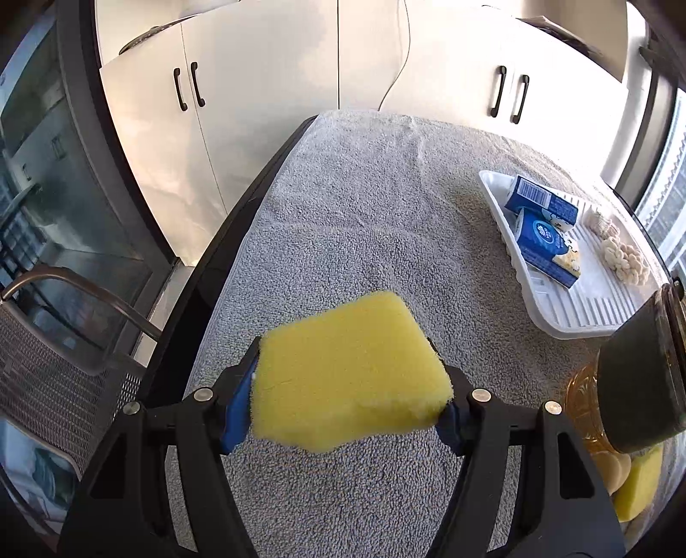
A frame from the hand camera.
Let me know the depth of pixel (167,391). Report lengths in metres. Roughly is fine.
roughly 0.13 metres

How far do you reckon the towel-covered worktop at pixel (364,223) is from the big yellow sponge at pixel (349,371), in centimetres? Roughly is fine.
roughly 16 centimetres

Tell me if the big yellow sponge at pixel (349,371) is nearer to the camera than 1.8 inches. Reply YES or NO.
NO

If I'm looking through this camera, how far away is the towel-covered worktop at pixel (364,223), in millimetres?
roughly 224 millimetres

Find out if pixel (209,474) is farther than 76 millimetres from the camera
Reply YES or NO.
NO

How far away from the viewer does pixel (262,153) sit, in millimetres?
roughly 625 millimetres

